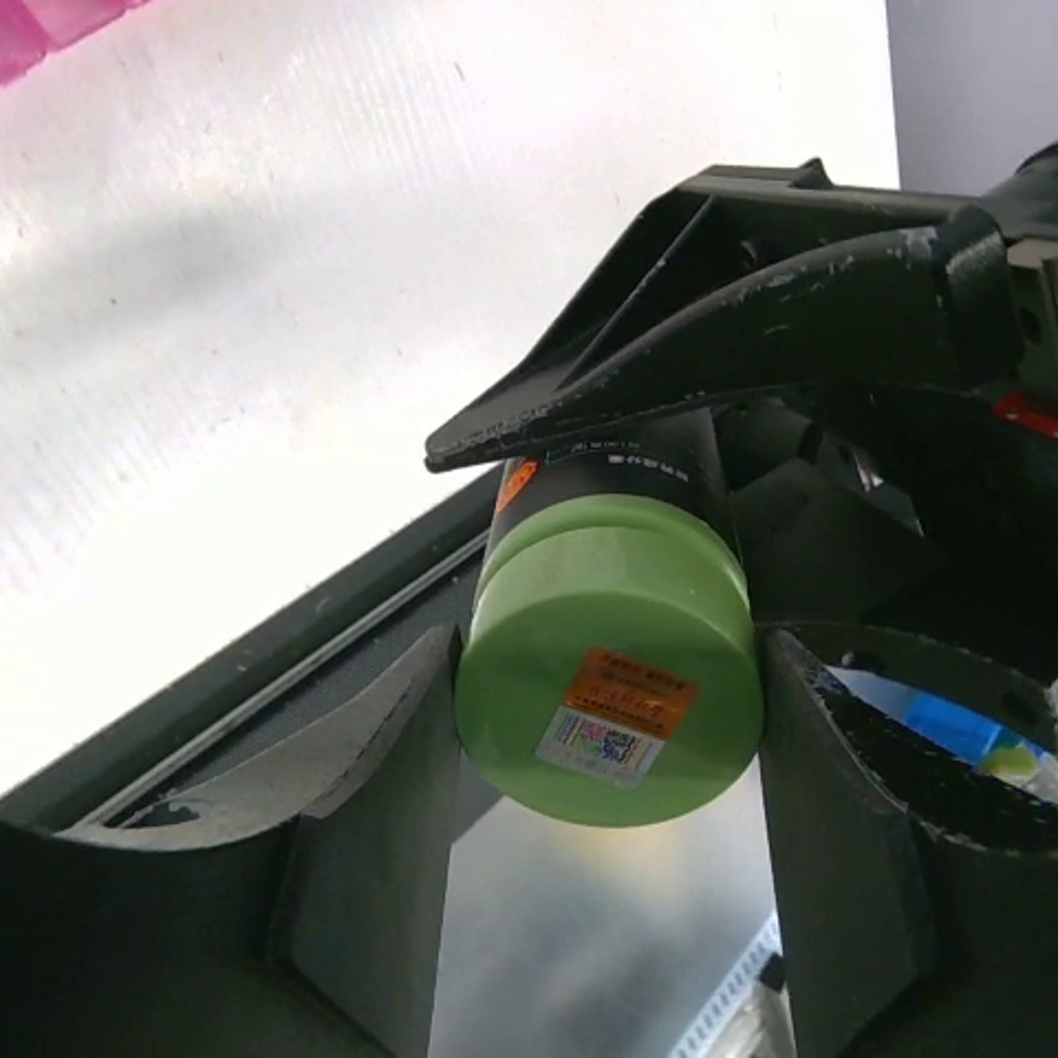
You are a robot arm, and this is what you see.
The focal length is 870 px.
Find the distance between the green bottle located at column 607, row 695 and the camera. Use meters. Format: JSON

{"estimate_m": 0.134}

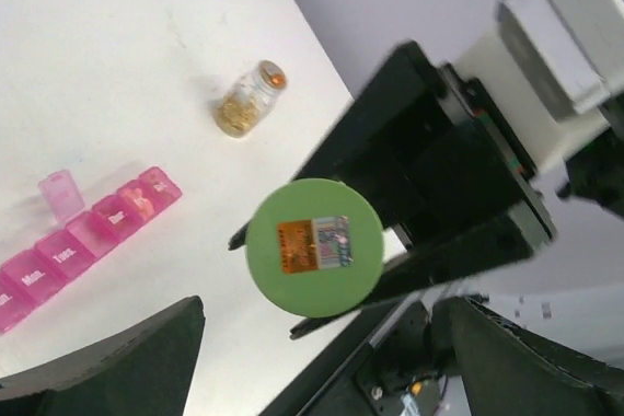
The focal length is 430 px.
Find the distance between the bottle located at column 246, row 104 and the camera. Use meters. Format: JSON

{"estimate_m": 0.499}

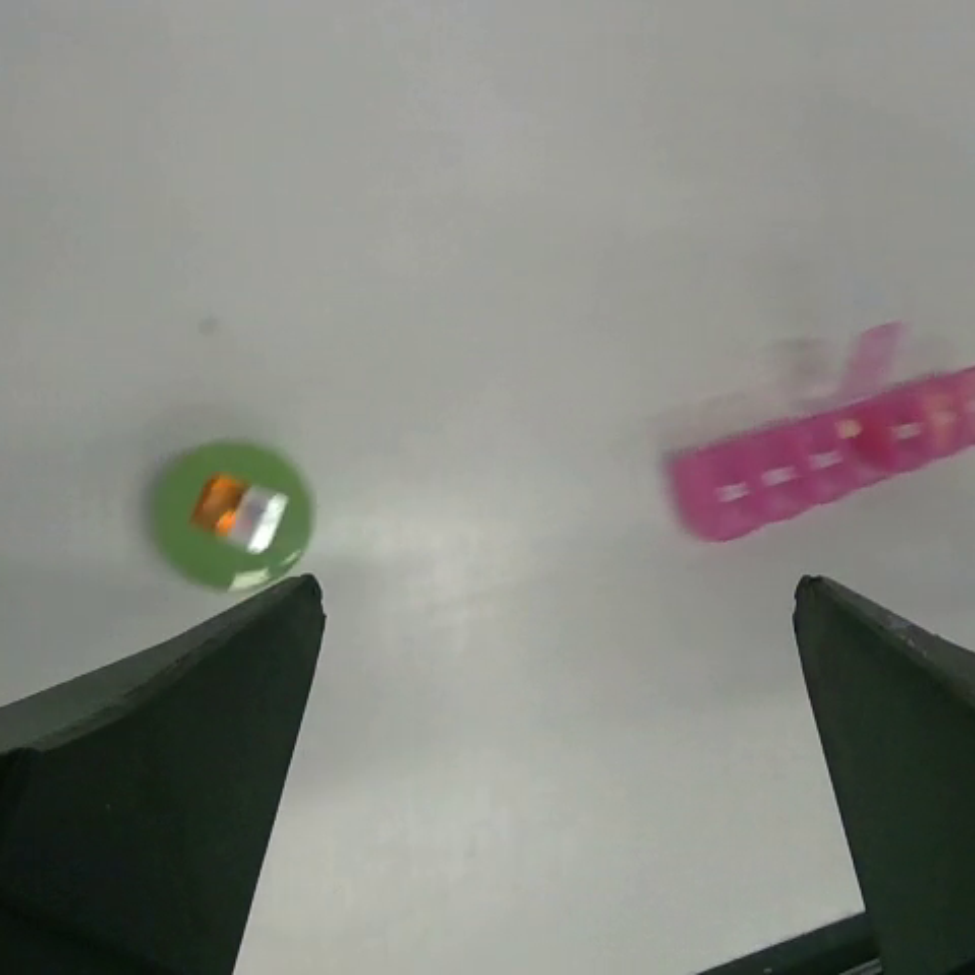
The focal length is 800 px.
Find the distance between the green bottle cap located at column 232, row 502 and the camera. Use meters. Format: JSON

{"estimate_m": 0.251}

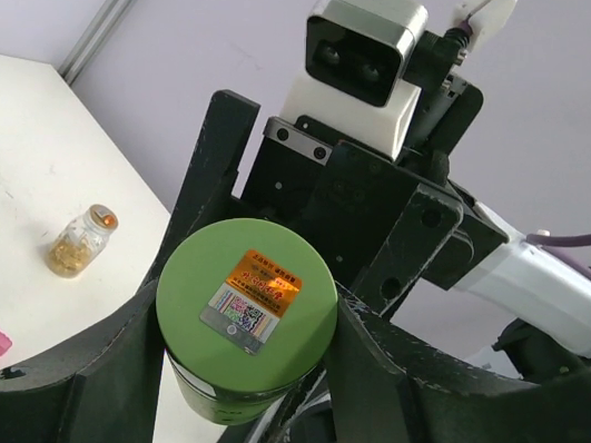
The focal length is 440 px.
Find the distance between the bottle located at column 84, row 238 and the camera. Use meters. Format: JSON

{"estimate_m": 0.513}

